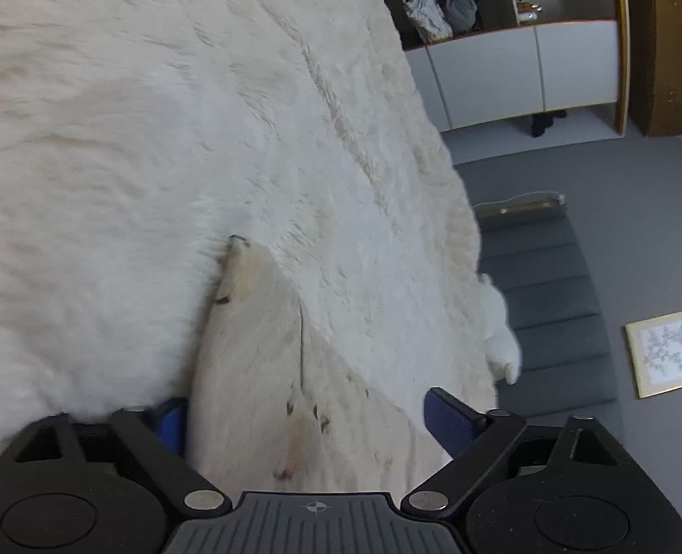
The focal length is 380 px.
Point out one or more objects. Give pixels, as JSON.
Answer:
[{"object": "grey padded bench", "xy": [545, 306]}]

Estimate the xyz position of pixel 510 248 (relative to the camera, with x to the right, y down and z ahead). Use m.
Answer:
(0.727, -0.132, 1.505)

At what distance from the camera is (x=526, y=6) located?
134.1 centimetres

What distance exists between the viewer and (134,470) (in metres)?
0.065

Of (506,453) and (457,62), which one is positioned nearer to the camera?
(506,453)

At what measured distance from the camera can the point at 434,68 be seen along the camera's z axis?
1.644 m

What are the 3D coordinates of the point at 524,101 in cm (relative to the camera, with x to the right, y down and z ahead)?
(101.1, -97.6, 174.1)

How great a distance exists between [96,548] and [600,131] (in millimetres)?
2579

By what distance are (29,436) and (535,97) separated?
2260 mm

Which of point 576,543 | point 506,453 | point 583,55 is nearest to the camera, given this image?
point 576,543

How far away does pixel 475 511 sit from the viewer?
0.174 ft

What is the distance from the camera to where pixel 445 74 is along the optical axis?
1.667 m

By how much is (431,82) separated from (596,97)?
1.010m

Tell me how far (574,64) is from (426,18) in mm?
840

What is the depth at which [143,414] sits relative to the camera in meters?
0.092

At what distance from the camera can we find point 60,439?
0.064m

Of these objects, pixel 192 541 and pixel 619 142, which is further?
pixel 619 142

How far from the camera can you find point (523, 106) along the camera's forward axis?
1766 mm
